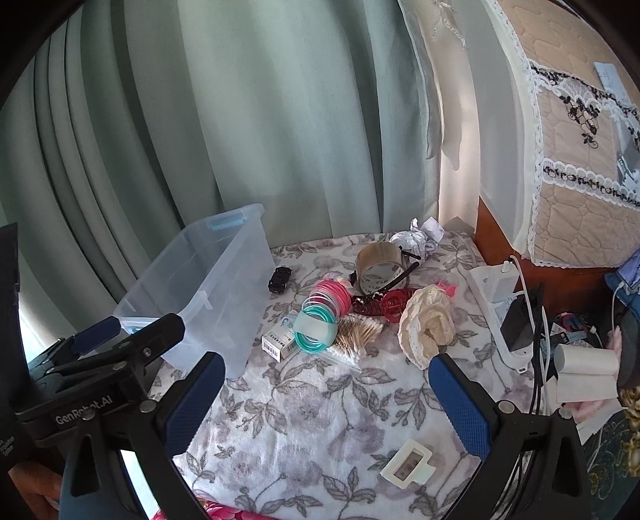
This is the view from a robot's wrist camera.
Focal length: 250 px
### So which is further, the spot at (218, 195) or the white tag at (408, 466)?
The spot at (218, 195).

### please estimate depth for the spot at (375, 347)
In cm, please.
34.2 cm.

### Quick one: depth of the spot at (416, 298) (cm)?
31.3 cm.

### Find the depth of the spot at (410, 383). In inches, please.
11.1 in.

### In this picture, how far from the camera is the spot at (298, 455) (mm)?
243 mm.

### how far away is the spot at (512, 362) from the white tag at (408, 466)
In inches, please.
7.5 in.

